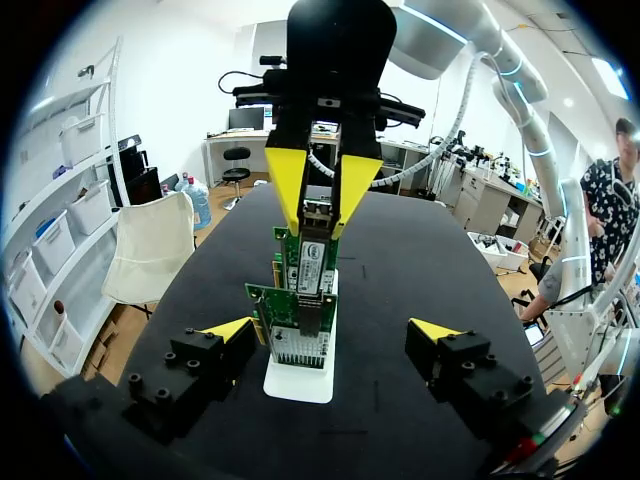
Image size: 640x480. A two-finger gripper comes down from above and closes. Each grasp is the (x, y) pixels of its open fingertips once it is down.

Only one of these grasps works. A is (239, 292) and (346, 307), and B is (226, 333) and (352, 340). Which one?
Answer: A

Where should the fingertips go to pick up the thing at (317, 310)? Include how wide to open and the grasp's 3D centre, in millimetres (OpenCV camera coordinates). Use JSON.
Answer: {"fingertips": [[235, 302], [347, 306]], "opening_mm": 81, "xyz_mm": [-28, 43, 141]}

